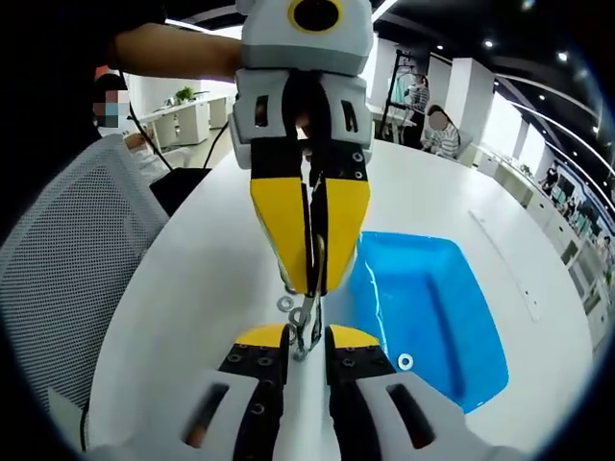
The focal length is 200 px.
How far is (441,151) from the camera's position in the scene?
5.222 ft

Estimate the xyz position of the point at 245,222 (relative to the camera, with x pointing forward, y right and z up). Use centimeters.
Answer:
(25.6, -8.3, 1.6)

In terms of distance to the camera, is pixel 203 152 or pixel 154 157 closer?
pixel 154 157

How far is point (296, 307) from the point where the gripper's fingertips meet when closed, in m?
0.046

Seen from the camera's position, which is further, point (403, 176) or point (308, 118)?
point (403, 176)

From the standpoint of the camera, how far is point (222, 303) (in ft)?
0.550

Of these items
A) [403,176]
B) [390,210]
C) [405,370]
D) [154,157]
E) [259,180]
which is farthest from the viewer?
[154,157]

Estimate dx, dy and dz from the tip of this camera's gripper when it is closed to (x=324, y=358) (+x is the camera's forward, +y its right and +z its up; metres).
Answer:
(0.015, 0.008, -0.037)

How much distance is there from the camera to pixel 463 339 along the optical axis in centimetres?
13.4

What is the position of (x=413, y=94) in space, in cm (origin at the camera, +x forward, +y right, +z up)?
(135.4, 96.2, 129.0)

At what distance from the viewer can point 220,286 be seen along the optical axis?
0.181 metres

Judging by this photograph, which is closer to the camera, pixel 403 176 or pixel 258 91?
pixel 258 91

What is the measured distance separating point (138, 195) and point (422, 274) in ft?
1.229

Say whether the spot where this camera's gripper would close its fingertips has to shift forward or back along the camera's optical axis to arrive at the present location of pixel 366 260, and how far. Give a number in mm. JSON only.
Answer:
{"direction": "forward", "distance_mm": 32}

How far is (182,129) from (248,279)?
3.628 m

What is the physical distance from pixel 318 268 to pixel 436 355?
163 millimetres

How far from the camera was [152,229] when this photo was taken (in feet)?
0.736

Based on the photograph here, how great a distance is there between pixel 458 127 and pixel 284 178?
14.141 feet

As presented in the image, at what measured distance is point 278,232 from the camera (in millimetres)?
75

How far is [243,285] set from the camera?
18.5cm

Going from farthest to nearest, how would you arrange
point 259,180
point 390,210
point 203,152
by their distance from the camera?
point 203,152, point 390,210, point 259,180

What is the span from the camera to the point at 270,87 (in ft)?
0.296

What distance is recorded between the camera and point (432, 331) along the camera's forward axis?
0.157 m

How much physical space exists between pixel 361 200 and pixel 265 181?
41mm

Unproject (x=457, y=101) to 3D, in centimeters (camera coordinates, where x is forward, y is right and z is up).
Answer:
(245.1, 285.0, 255.9)

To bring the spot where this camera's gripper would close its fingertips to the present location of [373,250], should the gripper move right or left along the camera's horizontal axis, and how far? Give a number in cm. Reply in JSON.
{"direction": "right", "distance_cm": 5.7}

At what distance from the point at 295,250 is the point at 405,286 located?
0.173 metres
